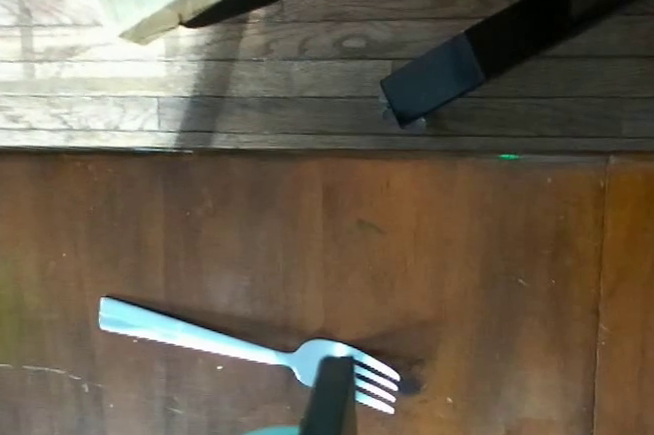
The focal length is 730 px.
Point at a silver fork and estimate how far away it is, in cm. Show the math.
Pixel: (126, 318)
Edge pixels: (100, 301), (398, 388)
Size in the image = √((398 − 100)² + (388 − 301)²) = 310 px
True size ≈ 18.2 cm
Distance from the camera = focal length × true size ÷ size in the image = 730 × 18.2 ÷ 310 = 42.9 cm
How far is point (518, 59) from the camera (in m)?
1.103
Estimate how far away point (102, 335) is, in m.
0.429
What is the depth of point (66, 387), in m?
0.440
